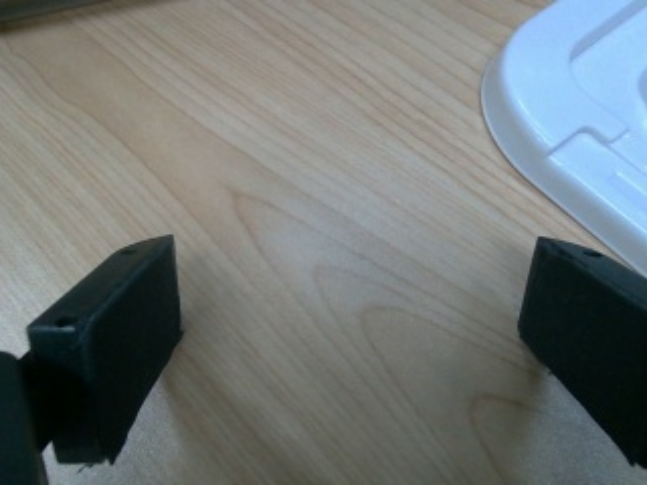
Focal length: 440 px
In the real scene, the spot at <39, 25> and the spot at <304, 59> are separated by 10 centimetres, point to point.
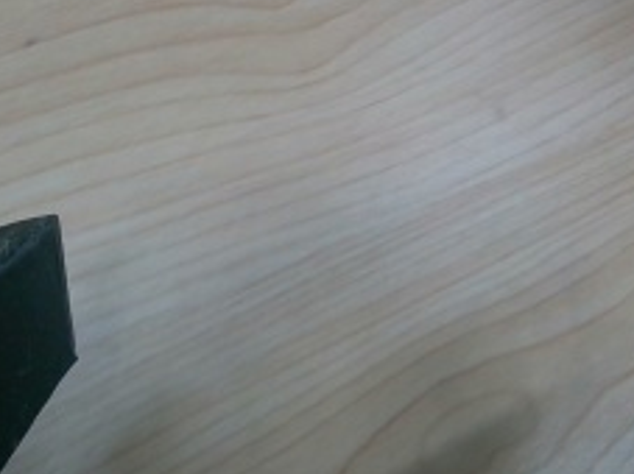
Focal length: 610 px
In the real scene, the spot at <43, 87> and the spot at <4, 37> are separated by 2 centimetres, point to point.
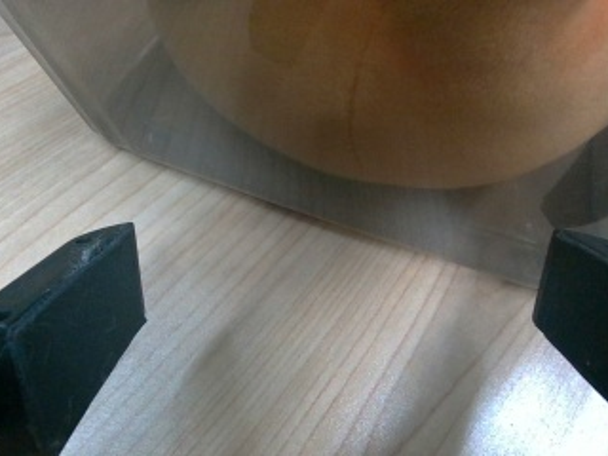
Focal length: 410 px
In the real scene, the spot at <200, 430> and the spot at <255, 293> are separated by 4 centimetres, point to point.
